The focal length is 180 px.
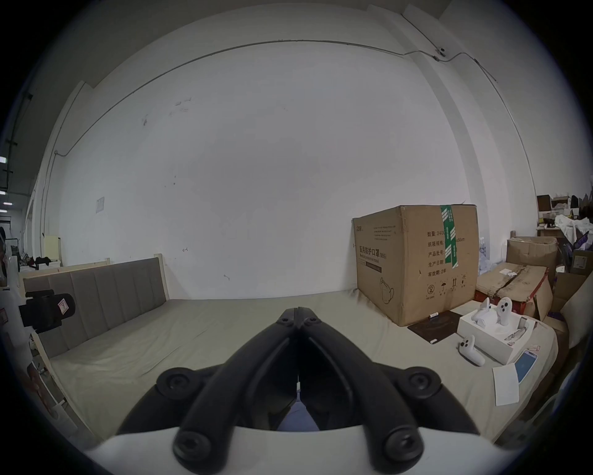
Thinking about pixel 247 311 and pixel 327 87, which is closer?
pixel 247 311

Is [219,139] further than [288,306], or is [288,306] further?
[219,139]

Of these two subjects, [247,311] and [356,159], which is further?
[356,159]

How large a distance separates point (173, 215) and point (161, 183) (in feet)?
1.125

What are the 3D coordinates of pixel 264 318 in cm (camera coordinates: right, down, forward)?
(-16.5, 42.2, 84.9)

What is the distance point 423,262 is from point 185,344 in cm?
104.5

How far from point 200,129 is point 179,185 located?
1.709 ft

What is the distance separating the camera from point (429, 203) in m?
1.201

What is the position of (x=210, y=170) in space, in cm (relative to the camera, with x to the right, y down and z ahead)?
(-66.4, -51.7, 118.6)

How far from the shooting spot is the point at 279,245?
1.200 m

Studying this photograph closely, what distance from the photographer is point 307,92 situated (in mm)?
1183

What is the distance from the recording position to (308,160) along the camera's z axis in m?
1.194

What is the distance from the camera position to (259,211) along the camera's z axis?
47.05 inches

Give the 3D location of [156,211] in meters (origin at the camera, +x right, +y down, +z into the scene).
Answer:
(-1.196, -0.220, 1.180)

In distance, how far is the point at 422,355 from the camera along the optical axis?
0.380 metres

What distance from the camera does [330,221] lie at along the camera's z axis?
1.203m

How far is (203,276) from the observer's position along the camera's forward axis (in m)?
1.192

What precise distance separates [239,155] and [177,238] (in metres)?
0.808

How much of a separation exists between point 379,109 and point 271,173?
1156 millimetres

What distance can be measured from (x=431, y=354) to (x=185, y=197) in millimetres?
1691

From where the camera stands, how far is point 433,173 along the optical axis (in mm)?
1190
